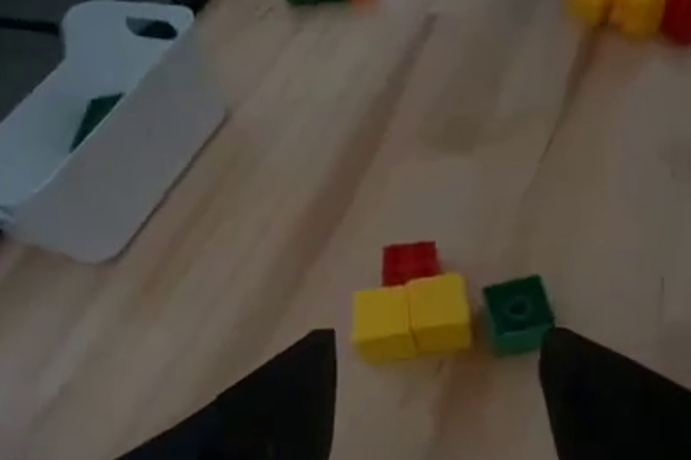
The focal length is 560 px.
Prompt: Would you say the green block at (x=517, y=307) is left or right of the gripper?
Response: right

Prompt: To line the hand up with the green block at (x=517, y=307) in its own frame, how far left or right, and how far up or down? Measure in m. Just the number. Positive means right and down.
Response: 0.05, 0.07

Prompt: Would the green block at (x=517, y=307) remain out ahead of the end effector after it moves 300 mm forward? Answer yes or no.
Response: no

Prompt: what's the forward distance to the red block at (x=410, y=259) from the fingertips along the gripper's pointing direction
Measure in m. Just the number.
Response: 0.21

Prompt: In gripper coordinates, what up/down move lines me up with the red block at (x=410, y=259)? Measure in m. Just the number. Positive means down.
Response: 0.05

